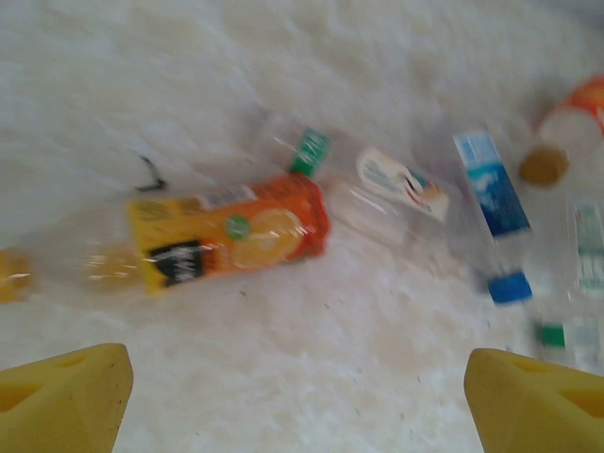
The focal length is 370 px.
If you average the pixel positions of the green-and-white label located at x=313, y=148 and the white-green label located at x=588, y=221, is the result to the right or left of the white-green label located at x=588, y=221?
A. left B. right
A
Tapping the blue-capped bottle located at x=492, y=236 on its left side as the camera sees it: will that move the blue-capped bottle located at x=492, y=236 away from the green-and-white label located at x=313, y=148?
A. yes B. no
A
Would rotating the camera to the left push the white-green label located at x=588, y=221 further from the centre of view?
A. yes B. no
A
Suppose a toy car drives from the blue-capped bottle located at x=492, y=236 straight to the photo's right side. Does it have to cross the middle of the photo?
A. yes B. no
B
